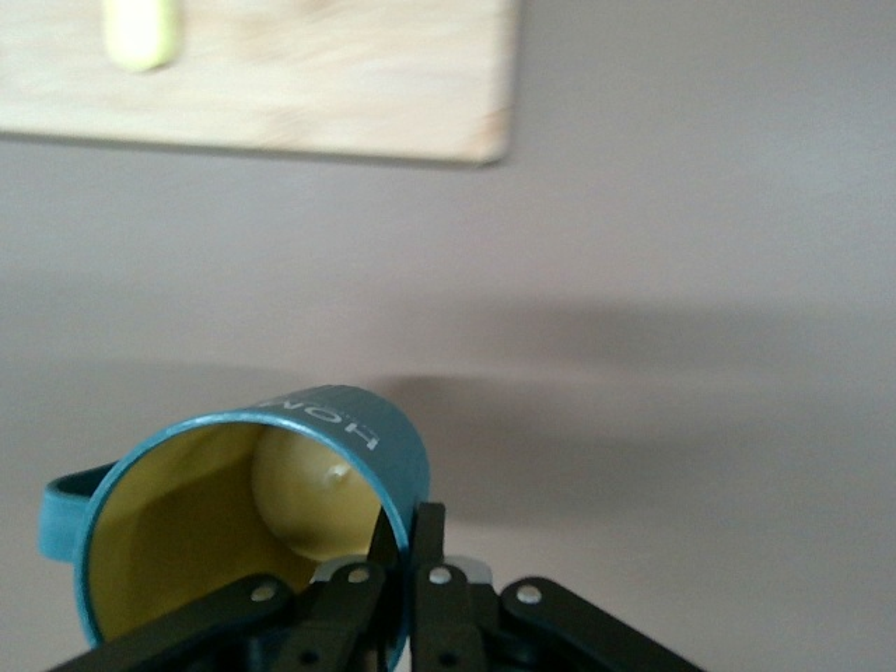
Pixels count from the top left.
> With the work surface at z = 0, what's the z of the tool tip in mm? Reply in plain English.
The tool tip's height over the work surface is 121 mm.
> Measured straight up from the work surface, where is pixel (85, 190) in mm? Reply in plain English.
Measured up from the work surface, pixel (85, 190) is at 0 mm.
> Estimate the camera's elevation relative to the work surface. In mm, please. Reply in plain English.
The lens's height over the work surface is 270 mm.
